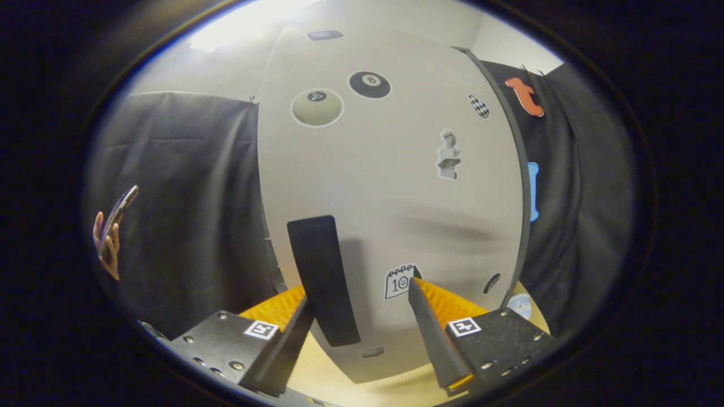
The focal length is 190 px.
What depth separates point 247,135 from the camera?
2.796 ft

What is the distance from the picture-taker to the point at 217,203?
684mm

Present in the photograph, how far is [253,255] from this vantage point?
0.858m

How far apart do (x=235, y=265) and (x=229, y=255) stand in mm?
74

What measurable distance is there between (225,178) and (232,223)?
265 mm

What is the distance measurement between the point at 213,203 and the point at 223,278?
1.409 ft

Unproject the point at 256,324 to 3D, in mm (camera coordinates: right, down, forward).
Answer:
(-59, 70, 67)

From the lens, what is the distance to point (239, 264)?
0.761m

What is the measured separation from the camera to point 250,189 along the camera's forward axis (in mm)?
883

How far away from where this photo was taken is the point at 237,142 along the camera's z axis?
79.3cm

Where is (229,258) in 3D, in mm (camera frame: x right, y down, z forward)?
(-687, 274, 711)

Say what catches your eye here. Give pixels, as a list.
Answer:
- calendar sticker (399,281)
- pale wooden tabletop (396,390)
- black vertical handle (322,280)
- white cabinet (390,186)

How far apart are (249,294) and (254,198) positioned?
2.045ft

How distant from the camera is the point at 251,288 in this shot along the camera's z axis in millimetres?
804

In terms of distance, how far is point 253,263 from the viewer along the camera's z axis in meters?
0.850
